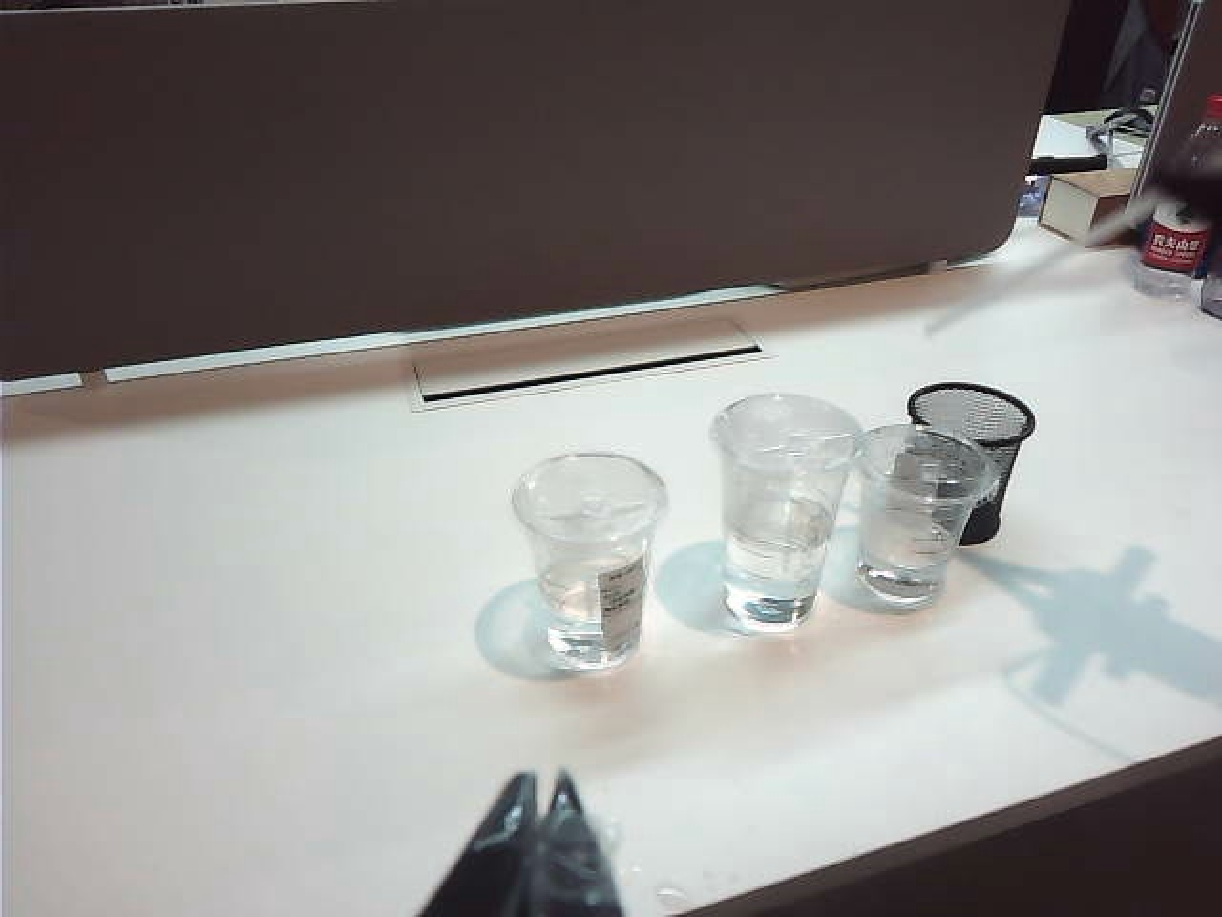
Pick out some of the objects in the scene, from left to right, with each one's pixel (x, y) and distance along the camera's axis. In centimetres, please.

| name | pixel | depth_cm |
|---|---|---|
| clear plastic cup | [590, 520] | 51.5 |
| clear plastic cup | [785, 457] | 52.6 |
| clear plastic cup | [921, 486] | 56.9 |
| black mesh pen holder | [999, 423] | 66.3 |
| brown cardboard box | [1074, 203] | 124.8 |
| plastic bottle | [1175, 243] | 106.1 |

